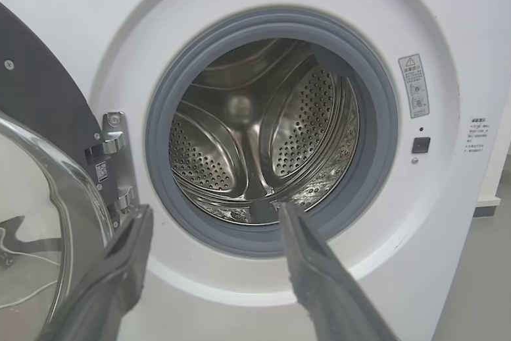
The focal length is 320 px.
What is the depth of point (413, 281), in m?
0.526
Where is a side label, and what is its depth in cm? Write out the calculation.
Position in the image: (410, 62)
Opposite edges: (408, 56), (422, 116)
Span in the image = √((422 - 408)² + (116 - 56)²) = 62 px
Physical span ≈ 8.2 cm
Distance from the camera = focal length · physical span / span in the image = 320 · 8.2 / 62 = 42.3 cm
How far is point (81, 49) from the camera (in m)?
0.364
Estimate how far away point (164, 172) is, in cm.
44.9
